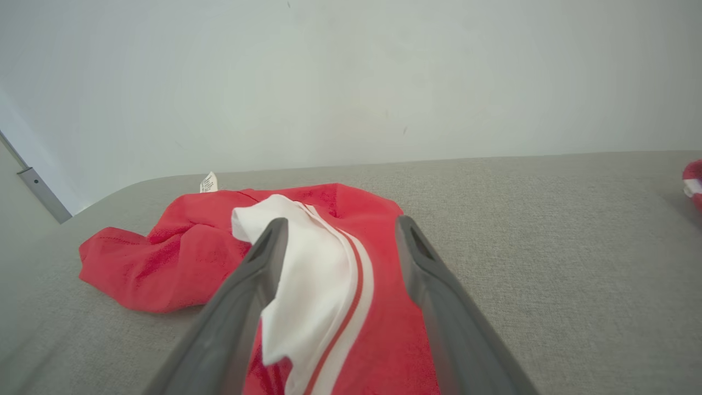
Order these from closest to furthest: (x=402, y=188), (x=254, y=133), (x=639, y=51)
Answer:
(x=402, y=188), (x=639, y=51), (x=254, y=133)

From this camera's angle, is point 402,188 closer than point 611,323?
No

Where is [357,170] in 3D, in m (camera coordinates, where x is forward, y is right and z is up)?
(0.392, 0.008, 0.038)

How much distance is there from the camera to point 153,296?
205 mm

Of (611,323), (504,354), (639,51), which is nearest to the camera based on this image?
(504,354)

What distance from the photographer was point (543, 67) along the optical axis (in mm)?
422

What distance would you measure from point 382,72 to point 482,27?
0.164 metres

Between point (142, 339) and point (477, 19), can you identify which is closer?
point (142, 339)

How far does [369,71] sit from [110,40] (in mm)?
580

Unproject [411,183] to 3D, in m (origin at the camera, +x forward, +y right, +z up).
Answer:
(0.322, 0.071, 0.016)

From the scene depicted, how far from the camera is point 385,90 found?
0.498 meters

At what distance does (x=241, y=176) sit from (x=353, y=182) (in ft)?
0.686

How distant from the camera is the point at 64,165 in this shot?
81.6 cm

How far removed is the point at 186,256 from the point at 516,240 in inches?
10.02

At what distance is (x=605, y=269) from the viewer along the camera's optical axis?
174mm

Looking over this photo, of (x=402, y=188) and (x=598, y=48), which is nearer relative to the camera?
(x=402, y=188)

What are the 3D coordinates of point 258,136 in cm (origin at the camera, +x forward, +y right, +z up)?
(60.4, -20.3, 13.4)

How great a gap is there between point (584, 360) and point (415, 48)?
464mm

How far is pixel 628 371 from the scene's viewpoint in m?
0.123

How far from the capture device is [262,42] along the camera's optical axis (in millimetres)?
514

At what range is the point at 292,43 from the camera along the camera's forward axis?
1.644 feet

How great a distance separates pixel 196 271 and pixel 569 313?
249 mm

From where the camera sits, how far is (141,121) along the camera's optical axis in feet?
2.177
